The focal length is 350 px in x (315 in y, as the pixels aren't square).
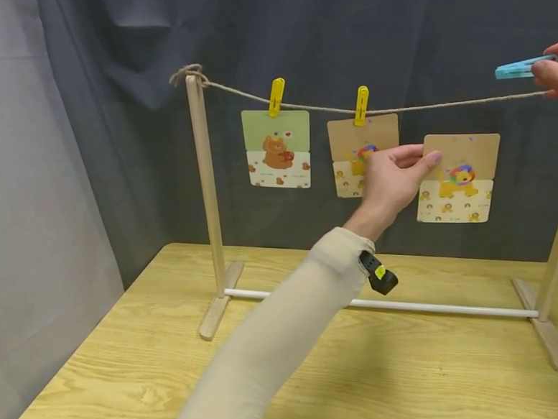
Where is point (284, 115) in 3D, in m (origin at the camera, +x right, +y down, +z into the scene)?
(0.009, -0.146, 0.492)

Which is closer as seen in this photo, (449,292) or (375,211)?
(375,211)

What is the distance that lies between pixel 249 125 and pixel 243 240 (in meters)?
0.439

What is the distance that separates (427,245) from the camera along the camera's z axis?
0.797 m

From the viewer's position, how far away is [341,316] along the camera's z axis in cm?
64.9

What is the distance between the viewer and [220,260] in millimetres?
662

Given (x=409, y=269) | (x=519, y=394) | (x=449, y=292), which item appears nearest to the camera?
(x=519, y=394)

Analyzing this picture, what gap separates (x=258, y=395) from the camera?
330 millimetres

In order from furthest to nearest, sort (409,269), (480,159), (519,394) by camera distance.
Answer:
(409,269) > (519,394) > (480,159)

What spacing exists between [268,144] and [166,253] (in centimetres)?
49.5

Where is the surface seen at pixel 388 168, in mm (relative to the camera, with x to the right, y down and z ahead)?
(134, -55, 421)

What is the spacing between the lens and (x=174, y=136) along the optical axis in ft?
2.479

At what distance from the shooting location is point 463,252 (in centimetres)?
77.8

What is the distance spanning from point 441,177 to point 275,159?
9.38 inches

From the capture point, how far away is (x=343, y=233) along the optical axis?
1.290ft

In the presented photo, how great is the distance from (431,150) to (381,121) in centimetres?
8.0

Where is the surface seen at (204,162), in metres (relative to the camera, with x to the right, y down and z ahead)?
(-0.114, -0.081, 0.555)

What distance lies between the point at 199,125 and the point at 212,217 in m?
0.178

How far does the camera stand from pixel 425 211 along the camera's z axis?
47.3 centimetres

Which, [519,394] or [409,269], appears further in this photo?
[409,269]

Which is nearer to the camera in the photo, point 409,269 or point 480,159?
point 480,159

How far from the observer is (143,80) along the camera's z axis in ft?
2.107

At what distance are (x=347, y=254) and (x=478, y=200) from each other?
223 millimetres
